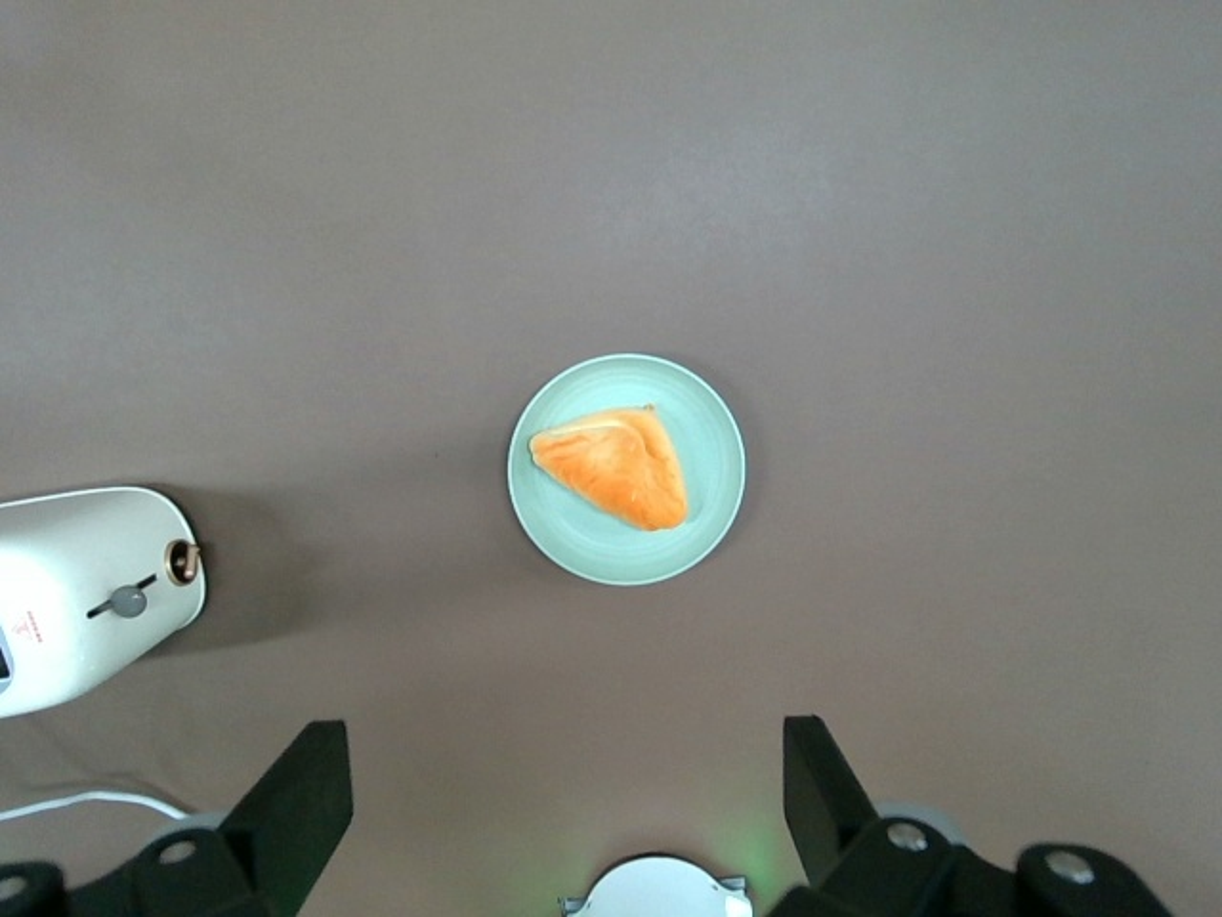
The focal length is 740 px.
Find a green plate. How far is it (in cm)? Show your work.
Location: (596, 545)
Endpoints: (508, 469), (745, 469)
Apparent size = 745 − 508 = 237 px
Actual size ≈ 20.1 cm
Depth = focal length × actual size ÷ apparent size = 740 × 20.1 ÷ 237 = 62.8 cm
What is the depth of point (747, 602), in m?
0.67
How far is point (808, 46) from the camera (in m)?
0.57
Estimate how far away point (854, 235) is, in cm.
60.2
